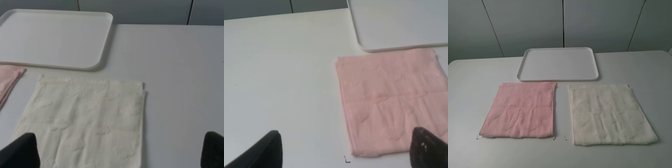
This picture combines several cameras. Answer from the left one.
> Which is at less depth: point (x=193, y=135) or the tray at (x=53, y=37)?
Point (x=193, y=135)
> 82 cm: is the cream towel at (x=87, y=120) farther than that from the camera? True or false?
False
